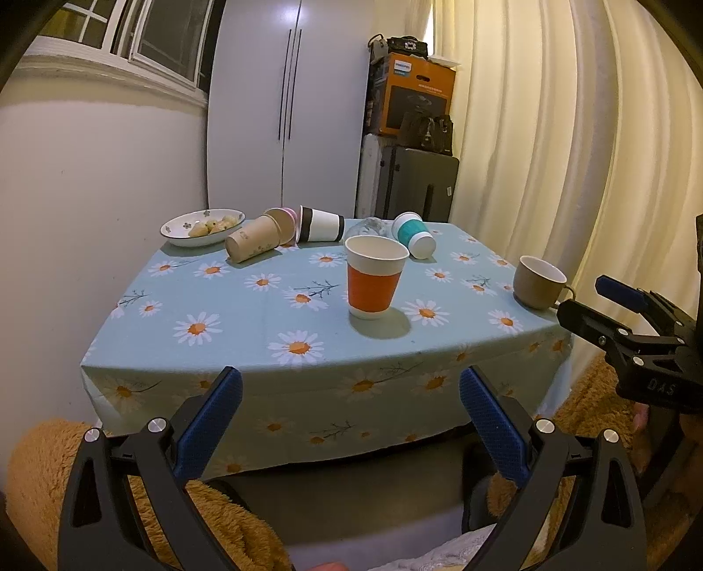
Estimate the distance from the camera to the teal cup at [411, 234].
[A] 26.7cm
[B] 52.4cm
[C] 201.5cm
[D] 102.8cm
B
What's the depth of the worktop at [245, 316] in this frame?
[A] 58.6cm
[B] 32.9cm
[C] 10.4cm
[D] 18.5cm
B
Is pixel [139, 305] less than 10cm from the camera?
[A] Yes
[B] No
B
Is pixel [263, 116] or is pixel [512, 352] the farther one from the camera?
[A] pixel [512, 352]
[B] pixel [263, 116]
B
